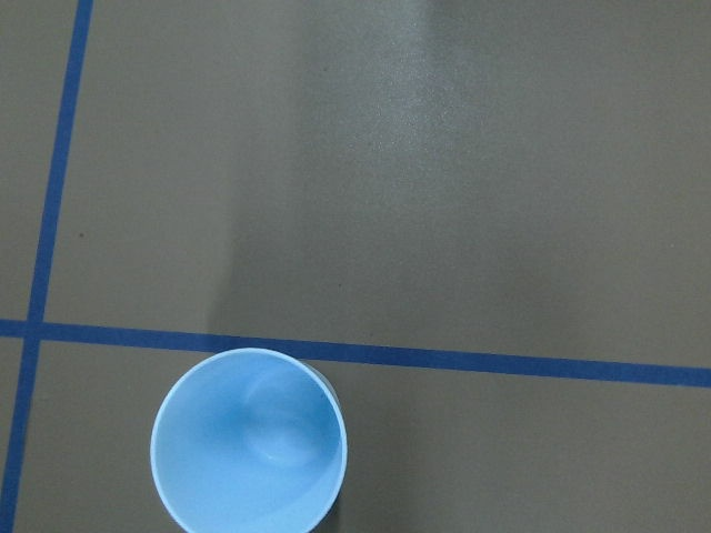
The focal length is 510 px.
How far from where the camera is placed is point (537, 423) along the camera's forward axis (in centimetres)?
27.1

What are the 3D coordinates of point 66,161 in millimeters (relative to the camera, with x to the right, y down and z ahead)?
(-173, -62, 306)

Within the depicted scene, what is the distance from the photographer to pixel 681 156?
0.284 metres

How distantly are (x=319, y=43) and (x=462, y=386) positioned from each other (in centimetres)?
21.5

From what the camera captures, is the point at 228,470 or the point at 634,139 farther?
the point at 634,139

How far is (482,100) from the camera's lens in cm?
29.5

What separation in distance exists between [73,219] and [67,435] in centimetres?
12.4

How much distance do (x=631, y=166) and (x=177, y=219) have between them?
25.9 cm

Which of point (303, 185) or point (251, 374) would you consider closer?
point (251, 374)

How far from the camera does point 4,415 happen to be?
0.949 ft

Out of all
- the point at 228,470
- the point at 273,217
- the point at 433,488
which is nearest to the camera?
the point at 228,470

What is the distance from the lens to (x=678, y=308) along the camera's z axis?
274mm

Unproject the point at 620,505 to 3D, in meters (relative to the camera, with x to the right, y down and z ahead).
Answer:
(0.137, 0.125, 0.264)

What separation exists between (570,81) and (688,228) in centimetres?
10.4

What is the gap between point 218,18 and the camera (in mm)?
311

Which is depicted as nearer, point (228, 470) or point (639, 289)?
point (228, 470)

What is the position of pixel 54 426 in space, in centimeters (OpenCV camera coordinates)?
(-16.9, 9.1, 28.7)

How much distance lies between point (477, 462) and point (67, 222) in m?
0.269

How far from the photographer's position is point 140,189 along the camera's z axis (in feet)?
0.987

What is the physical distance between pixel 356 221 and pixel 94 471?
20.0 cm

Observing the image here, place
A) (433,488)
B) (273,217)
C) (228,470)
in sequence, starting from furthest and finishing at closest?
(273,217)
(433,488)
(228,470)

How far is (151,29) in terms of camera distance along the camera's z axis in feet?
1.028

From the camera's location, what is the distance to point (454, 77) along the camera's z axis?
11.72 inches
